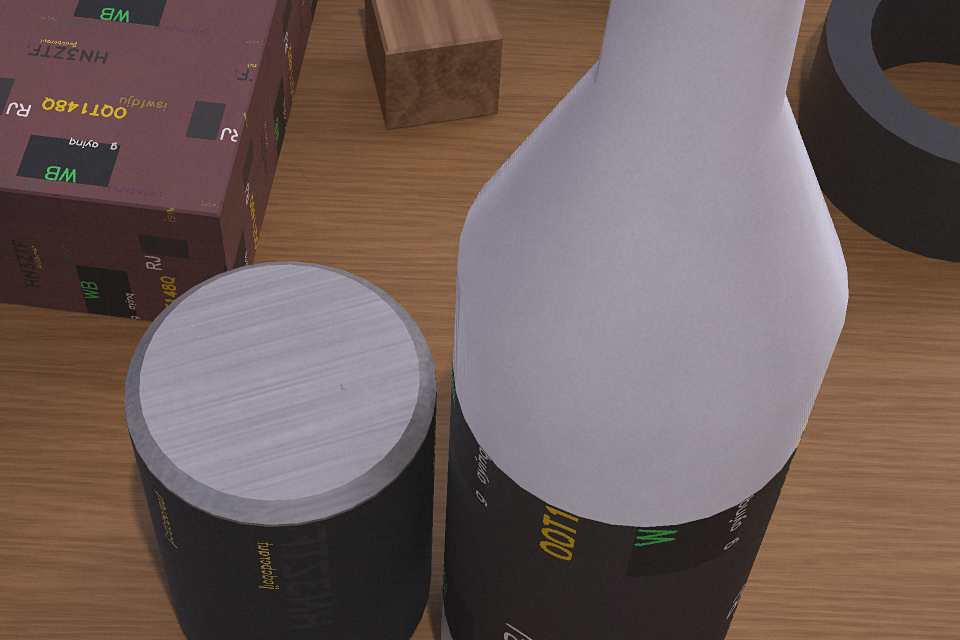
- depth to pixel (225,38): 21 inches
- viewer distance to the can at (288,455): 15 inches
- depth of the block at (433,59): 22 inches
- measured depth of pixel (195,102): 20 inches
- extra depth of pixel (177,201) over pixel (519,418): 7 inches
- estimated depth of pixel (432,302): 22 inches
- sensor-to-pixel (413,521) distance: 17 inches
- distance from camera to pixel (899,578): 20 inches
